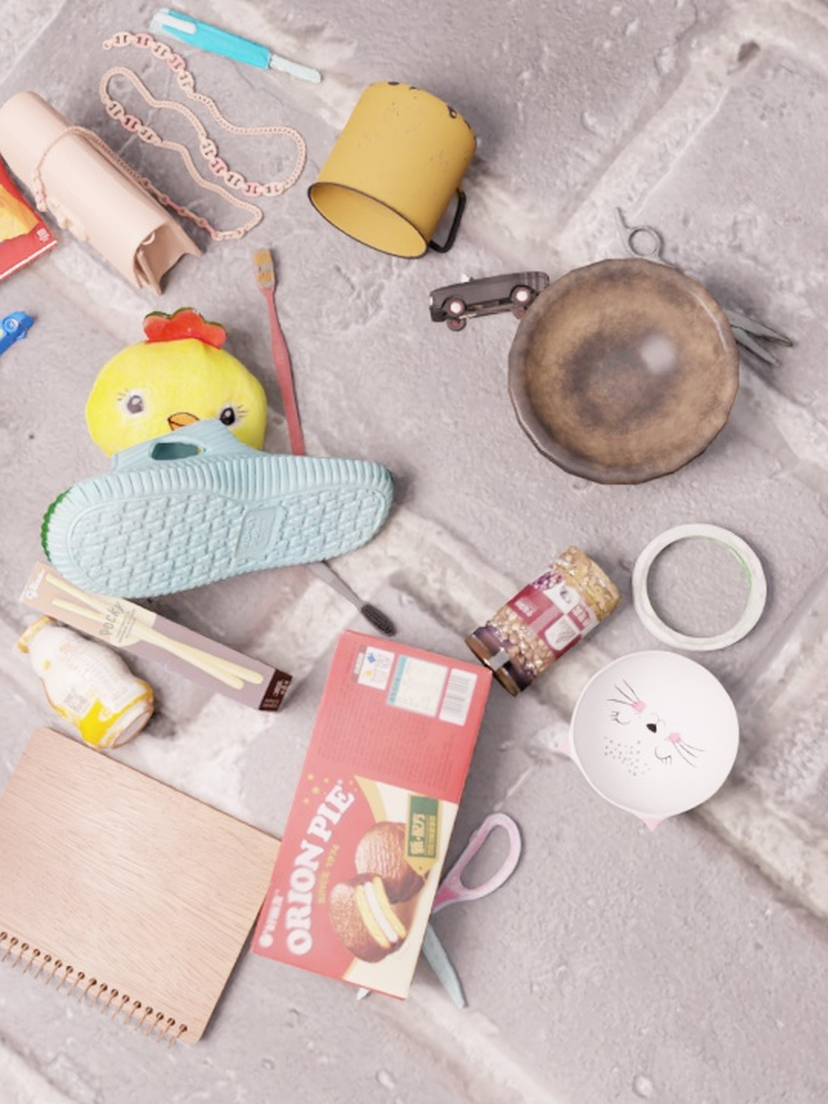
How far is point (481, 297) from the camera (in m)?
1.04
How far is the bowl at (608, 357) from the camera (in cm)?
102.4
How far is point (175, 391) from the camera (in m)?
1.00
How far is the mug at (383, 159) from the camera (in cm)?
105.9
